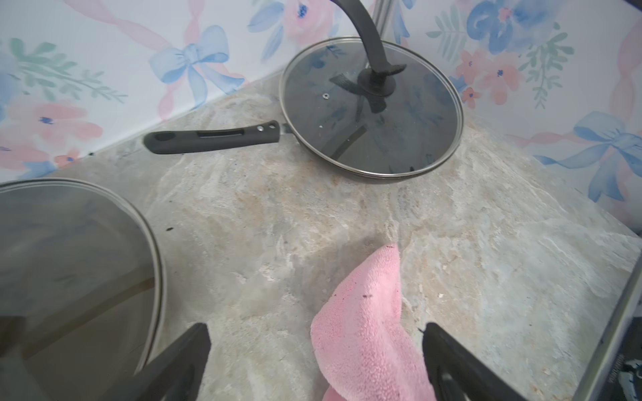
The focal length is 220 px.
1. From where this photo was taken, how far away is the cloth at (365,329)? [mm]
~216 mm.
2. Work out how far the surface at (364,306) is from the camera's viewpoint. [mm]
~231 mm.
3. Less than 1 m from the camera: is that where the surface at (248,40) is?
Yep.
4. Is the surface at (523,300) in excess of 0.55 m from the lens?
Nope.
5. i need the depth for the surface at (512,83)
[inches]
~19.6 in.
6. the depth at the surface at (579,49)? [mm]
~401 mm.
